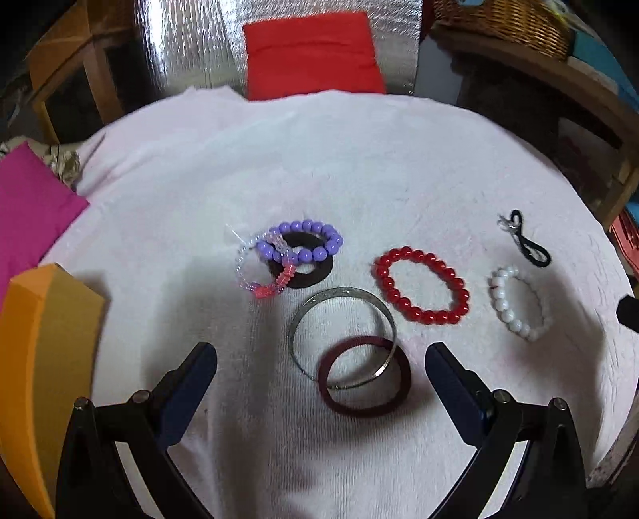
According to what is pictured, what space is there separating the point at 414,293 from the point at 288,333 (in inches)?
3.34

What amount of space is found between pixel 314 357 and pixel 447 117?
1.696ft

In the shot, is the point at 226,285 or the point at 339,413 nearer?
the point at 339,413

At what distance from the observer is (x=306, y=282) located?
160 mm

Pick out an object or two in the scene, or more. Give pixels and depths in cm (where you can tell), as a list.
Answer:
- pink-clear bead bracelet [249,275]
- red bead bracelet [419,311]
- white bead bracelet [515,323]
- pink cushion [27,215]
- pale pink cloth [360,168]: 23.9 cm
- dark maroon bangle [365,407]

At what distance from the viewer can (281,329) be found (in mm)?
146

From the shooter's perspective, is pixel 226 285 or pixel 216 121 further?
pixel 216 121

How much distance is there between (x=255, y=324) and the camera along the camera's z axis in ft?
0.490

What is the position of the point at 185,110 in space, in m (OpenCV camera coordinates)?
(-0.284, -0.346, 0.376)

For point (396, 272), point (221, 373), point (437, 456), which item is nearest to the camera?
point (437, 456)

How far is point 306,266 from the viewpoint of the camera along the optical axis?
0.171 meters

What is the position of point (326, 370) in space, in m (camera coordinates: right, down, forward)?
(0.004, 0.054, 0.129)

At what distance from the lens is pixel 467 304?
14.0 centimetres

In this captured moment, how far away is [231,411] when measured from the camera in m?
0.118

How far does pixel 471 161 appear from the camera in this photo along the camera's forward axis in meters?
0.262

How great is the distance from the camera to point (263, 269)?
17.3cm

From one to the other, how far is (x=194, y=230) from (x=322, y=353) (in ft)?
0.530

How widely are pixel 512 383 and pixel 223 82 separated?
106.1cm
